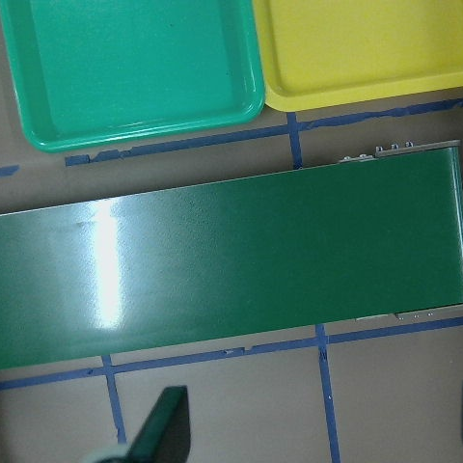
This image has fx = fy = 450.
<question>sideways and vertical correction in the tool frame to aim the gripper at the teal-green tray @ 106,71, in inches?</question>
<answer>left: 8.1 inches; up: 7.5 inches</answer>
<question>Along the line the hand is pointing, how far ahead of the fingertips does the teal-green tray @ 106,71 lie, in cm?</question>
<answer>33.3 centimeters</answer>
